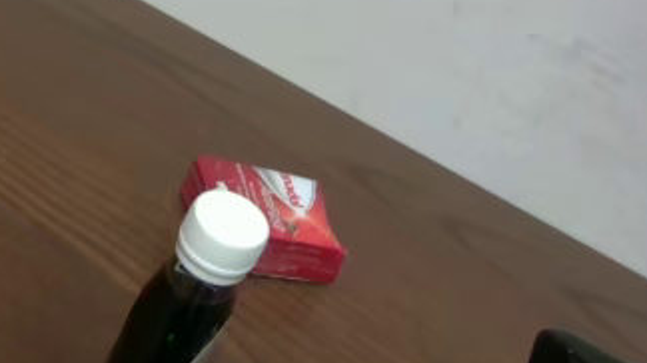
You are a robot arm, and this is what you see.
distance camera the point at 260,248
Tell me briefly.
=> The point at 260,248 sits about 22.6cm away.
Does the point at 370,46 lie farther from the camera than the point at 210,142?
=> Yes.
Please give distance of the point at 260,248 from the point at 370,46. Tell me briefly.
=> It comes to 42.3cm.
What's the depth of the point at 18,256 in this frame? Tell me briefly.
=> 30.8cm, roughly.
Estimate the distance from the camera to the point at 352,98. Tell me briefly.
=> Approximately 64.1cm.
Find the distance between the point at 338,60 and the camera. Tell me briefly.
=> Maybe 62.8cm.
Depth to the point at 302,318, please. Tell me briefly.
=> Somewhere near 38.0cm.
